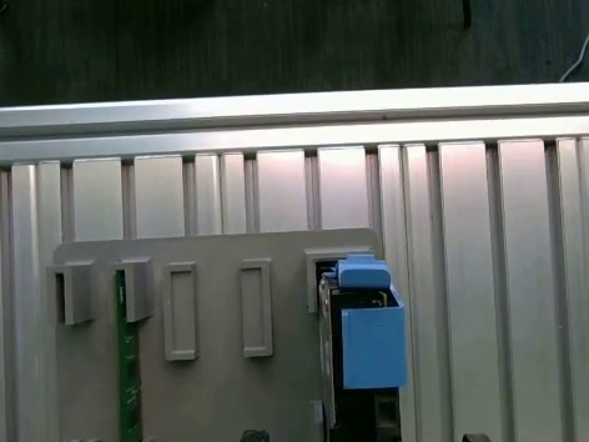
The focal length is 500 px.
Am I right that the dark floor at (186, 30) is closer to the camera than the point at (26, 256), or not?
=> No.
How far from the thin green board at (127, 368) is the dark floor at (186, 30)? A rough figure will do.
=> About 1032mm.
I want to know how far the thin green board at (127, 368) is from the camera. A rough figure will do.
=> About 294mm.
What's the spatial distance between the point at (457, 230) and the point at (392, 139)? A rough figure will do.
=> About 73mm.
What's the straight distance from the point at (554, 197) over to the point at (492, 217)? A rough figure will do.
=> About 45mm.
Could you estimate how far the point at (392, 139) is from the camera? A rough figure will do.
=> About 321mm.
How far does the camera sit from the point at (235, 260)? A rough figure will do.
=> About 312mm.
